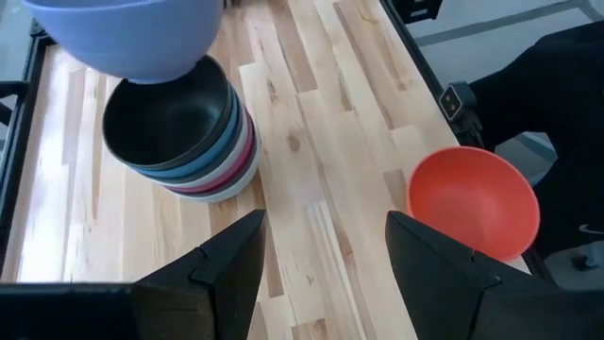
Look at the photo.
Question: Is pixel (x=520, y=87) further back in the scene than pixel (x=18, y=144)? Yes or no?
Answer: yes

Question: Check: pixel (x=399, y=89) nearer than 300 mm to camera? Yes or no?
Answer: no

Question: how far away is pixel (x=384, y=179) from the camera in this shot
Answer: roughly 469 mm

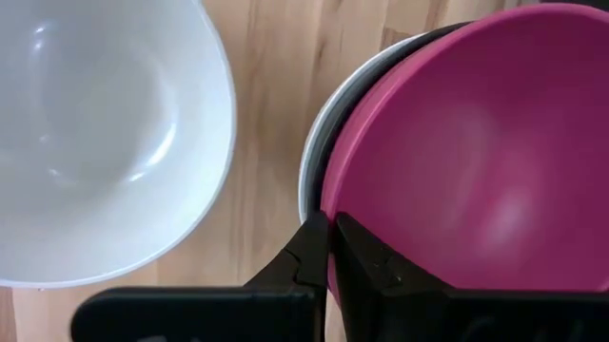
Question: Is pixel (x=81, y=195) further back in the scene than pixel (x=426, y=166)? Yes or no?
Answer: yes

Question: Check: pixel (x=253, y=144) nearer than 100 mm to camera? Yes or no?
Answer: no

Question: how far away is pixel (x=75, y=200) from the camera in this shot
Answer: roughly 186 mm

